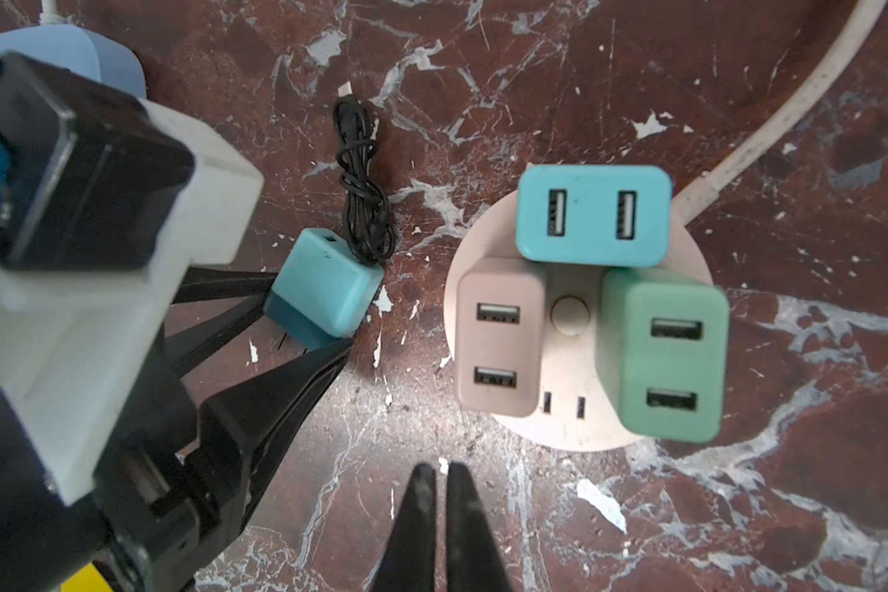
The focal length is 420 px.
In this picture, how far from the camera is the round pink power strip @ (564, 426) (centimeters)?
16.4 centimeters.
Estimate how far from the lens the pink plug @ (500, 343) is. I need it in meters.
0.123 meters.
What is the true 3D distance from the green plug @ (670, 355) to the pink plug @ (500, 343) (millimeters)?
46 millimeters.
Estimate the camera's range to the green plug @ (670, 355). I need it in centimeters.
11.3 centimeters.
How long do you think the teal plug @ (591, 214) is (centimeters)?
4.0 centimeters.
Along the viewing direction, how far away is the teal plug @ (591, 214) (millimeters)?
115 millimeters.
